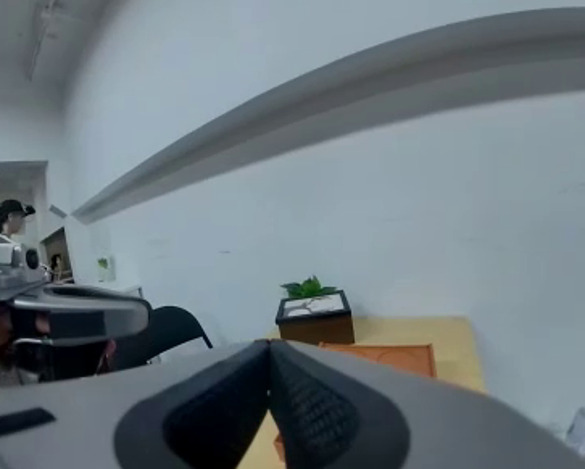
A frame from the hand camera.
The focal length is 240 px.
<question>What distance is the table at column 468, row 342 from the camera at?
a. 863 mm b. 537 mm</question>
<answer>b.</answer>
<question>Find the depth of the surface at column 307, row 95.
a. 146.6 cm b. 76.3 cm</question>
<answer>b.</answer>
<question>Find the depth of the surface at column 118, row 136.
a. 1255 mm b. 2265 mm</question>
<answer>a.</answer>
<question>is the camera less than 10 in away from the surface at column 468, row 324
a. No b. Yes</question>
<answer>a.</answer>
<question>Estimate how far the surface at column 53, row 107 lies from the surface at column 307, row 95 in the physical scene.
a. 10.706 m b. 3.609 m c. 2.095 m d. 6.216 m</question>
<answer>b.</answer>
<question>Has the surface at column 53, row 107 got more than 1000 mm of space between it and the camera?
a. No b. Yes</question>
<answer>b.</answer>
